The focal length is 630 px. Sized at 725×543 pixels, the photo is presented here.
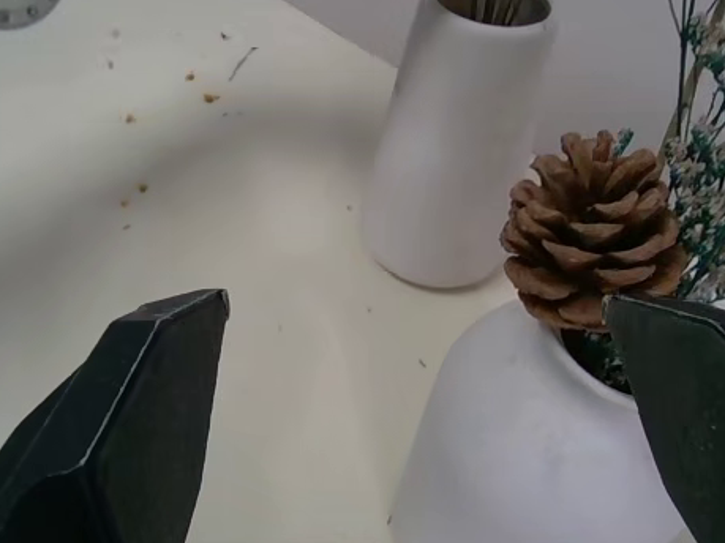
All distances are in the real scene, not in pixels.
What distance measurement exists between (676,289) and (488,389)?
0.177 feet

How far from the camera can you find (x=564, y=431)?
0.153 metres

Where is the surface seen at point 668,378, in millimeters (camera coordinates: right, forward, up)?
(43, 86, -15)

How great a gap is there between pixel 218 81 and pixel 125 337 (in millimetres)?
389

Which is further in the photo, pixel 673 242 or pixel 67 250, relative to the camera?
pixel 67 250

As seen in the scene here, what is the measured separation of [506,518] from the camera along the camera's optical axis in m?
0.172

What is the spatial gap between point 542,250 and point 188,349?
0.282 ft

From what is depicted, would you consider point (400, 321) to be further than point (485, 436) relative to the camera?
Yes

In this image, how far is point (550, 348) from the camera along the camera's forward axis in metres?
0.156

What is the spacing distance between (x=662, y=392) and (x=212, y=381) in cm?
6.7

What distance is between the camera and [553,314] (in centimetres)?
14.2

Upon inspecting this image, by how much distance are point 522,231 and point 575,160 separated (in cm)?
1.9

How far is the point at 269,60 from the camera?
1.491ft

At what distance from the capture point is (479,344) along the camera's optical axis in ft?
0.577

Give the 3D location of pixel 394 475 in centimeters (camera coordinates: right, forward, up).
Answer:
(1.3, 26.2, -8.5)

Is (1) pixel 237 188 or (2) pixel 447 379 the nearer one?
(2) pixel 447 379

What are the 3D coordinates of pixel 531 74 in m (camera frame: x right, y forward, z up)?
(0.070, 0.252, 0.081)

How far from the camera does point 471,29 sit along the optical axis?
0.227 metres

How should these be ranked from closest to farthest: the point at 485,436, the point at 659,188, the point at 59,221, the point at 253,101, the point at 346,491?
the point at 659,188
the point at 485,436
the point at 346,491
the point at 59,221
the point at 253,101

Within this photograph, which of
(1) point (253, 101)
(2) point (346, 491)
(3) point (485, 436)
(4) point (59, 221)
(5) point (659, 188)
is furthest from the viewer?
(1) point (253, 101)

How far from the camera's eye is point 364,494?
0.255m

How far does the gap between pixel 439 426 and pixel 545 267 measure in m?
0.067

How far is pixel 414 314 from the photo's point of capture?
1.048 feet
